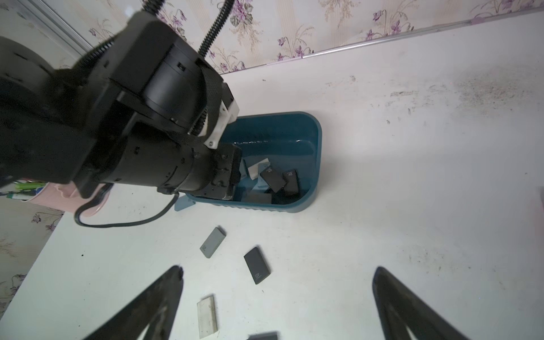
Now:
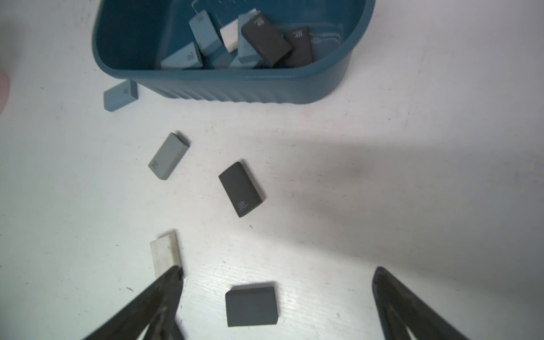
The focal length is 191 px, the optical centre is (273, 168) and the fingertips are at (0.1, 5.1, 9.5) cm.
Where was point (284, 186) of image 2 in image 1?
[283, 263]
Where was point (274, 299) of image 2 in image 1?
out of view
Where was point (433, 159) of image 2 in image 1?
[365, 247]
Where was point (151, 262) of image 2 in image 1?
[195, 319]
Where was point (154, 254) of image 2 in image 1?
[199, 311]
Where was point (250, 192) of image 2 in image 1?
[262, 267]
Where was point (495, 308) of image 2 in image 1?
out of view
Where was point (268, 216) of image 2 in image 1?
[274, 283]
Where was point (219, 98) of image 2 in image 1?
[245, 208]
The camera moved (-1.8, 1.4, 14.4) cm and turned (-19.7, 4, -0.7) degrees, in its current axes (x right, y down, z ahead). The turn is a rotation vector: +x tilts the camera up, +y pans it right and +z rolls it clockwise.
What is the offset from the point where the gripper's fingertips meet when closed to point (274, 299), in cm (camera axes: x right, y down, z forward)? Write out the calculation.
Same point in image 1: out of view, so can't triangulate
Estimated depth ≈ 16.2 cm
Right of the camera ≈ 0.0 cm
Down from the camera ≈ 10.3 cm
Offset = (right, down, depth) - fingertips = (0.0, 10.3, 16.2) - (0.1, 5.1, 9.5) = (-0.1, 5.2, 6.7) cm
Would closing now pinch that exact spot? no
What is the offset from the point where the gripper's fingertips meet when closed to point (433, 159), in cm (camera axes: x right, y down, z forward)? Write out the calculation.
Same point in image 1: (365, 247)
Lens distortion: small
Without the rotation = (365, 247) rotated by (19.7, -4, 0.7) degrees = (342, 177)
Shift in x = 342 - 433 = -91 px
Pixels from centre = 342 - 273 = 69 px
Depth = (focal length * move right - pixels from centre * move ahead) / shift = (191 * (-1.8) - 69 * 14.4) / (-91) = (-343.8 - 993.6) / (-91) = -1337.4 / (-91) = 14.7 cm
Right of the camera = (x - centre x) * depth / focal length = (433 - 273) * 14.7 / 191 = 12.3 cm
Down from the camera = (y - centre y) * depth / focal length = (159 - 168) * 14.7 / 191 = -0.7 cm
Offset = (right, down, depth) - fingertips = (12.3, -0.7, 14.7) - (0.1, 5.1, 9.5) = (12.2, -5.8, 5.2) cm
Would closing now pinch that exact spot? no
